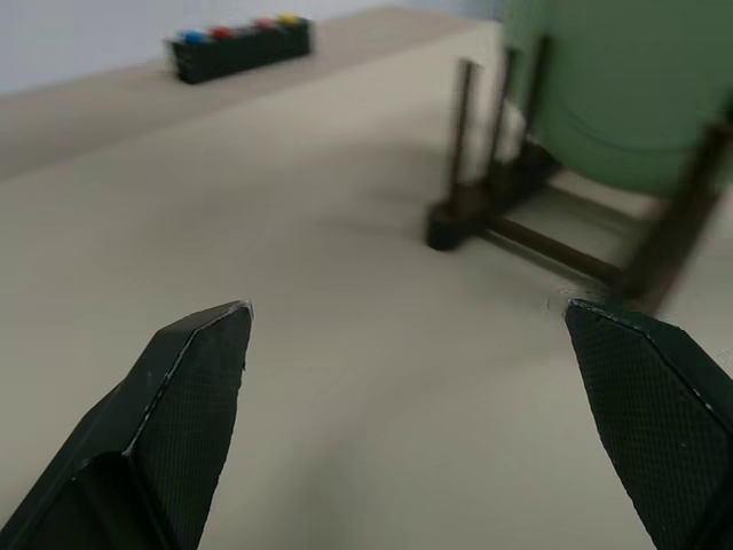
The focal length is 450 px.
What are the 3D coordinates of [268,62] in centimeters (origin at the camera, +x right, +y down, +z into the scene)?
(-12.0, -26.6, 55.1)

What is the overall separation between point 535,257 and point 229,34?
0.427 m

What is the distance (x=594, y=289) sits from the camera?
0.763 ft

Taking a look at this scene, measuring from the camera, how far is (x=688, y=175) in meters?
0.183

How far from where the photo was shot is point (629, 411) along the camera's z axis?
0.255ft

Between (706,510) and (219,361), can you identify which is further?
(219,361)

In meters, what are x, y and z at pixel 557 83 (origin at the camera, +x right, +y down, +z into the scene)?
(0.099, -0.102, 0.232)

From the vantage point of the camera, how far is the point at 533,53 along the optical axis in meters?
0.232

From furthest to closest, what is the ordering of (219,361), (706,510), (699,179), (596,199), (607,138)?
(596,199)
(607,138)
(699,179)
(219,361)
(706,510)

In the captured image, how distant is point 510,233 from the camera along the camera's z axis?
259 millimetres

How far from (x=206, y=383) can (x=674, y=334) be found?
0.259 ft

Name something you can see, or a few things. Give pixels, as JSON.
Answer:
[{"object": "button box", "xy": [237, 47]}]

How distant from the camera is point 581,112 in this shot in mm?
233

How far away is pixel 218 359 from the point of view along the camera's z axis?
8.3cm

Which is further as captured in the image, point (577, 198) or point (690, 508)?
point (577, 198)

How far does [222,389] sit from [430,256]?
19.1 cm

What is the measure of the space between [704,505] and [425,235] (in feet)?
0.710

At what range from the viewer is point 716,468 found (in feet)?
0.193
